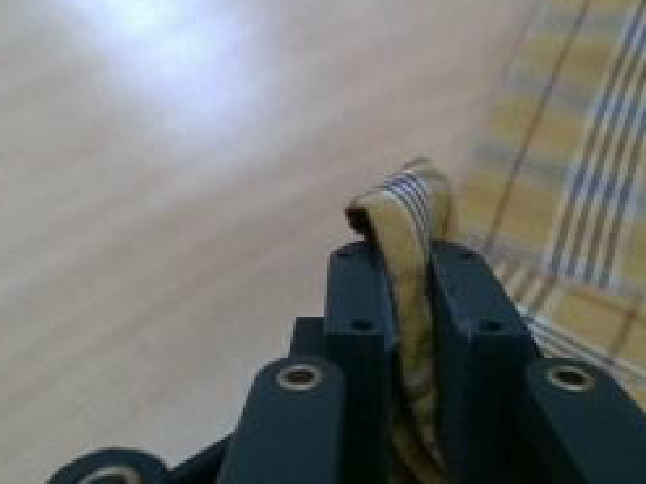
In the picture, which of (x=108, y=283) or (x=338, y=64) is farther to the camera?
(x=338, y=64)

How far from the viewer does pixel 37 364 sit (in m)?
0.161

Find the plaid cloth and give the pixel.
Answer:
[406, 218]

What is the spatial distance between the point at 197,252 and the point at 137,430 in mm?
55

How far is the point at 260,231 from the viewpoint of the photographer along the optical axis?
17.7cm

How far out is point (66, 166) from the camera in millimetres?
207

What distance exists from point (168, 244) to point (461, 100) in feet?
0.364

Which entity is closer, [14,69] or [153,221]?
[153,221]

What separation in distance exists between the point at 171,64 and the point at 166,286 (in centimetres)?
10.8

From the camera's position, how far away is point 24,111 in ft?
0.754

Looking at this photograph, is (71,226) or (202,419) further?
(71,226)

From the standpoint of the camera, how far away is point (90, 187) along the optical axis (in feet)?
0.654

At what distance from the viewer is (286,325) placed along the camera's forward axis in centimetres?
15.7

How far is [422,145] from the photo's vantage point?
0.620 feet

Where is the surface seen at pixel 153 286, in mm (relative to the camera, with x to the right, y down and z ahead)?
(-50, 13, 171)

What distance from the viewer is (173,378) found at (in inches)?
6.00

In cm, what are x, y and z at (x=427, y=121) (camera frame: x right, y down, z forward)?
(3.6, -4.2, 19.5)

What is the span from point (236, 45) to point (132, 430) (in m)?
0.157
